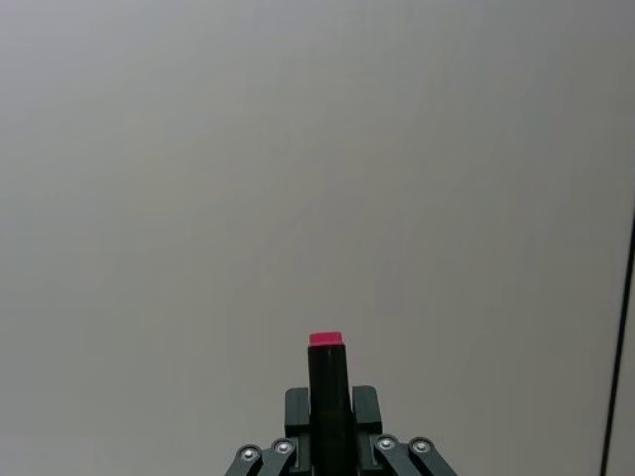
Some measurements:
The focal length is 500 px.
Prompt: whats closer to the camera point <451, 376> or the pen seen at <323, 383>
Response: pen seen at <323, 383>

Prompt: whats closer to the camera point <338, 453> or point <207, 368>
Response: point <338, 453>

Prompt: whats closer to the camera point <283, 46> or point <44, 221>
Response: point <283, 46>

Prompt: Can you tell how far point <631, 316> is from the camera (metres)? Just the number.
Response: 0.319

Prompt: Please compute the straight-line distance between the pen seen at <323, 383> and point <283, 46>. Give it in metres. Just the number.
Response: 0.271

Prompt: Find the distance between point <328, 104> and the camera. Give it in metres. Just the number.
Response: 0.349

Prompt: Distance, point <631, 316> to point <328, 104> (metres)? Just the number.
Response: 0.246

